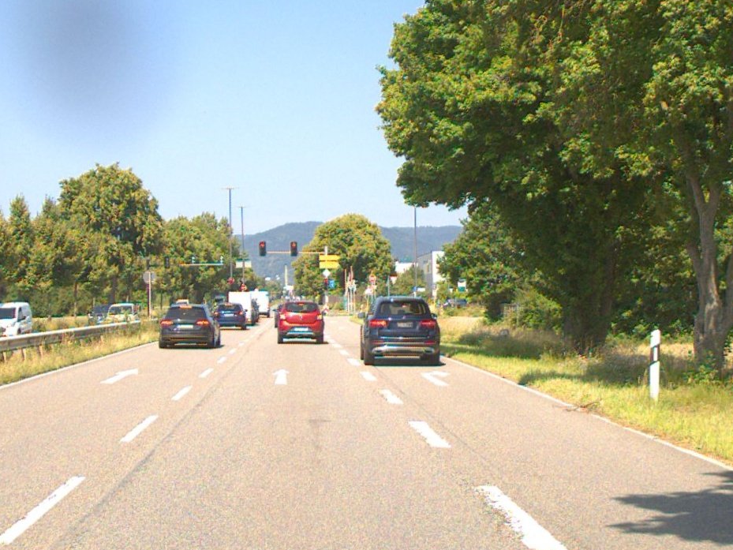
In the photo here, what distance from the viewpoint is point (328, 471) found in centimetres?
1152

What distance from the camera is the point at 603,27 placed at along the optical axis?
19470mm

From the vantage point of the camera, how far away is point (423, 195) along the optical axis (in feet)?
116

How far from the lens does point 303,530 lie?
336 inches

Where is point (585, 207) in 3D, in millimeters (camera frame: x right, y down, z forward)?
(5587, -1660, 32900)

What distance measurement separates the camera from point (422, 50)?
3361 cm

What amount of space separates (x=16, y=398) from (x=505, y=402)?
25.1ft

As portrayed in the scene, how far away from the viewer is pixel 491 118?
35310mm

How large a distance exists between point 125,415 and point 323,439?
3809 mm

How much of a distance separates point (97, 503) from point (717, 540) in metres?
4.55

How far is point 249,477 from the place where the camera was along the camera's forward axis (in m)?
11.1

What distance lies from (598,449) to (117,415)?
6.73 m

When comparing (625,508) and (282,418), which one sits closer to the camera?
(625,508)

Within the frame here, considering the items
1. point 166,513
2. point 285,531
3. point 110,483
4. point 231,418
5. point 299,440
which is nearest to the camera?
point 285,531

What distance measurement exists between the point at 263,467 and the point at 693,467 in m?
4.04

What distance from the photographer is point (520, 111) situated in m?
31.3

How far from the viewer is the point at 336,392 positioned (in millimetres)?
21865

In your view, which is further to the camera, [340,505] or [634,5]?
[634,5]

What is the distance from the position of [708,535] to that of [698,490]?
2.14 metres

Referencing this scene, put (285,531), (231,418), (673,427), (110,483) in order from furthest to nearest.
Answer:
(231,418) > (673,427) > (110,483) > (285,531)

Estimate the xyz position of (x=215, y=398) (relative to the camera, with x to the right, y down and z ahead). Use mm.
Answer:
(-2382, 1868, 20016)

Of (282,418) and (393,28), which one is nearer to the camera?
(282,418)

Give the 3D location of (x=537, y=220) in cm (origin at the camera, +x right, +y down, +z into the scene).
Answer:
(456, -138, 3415)
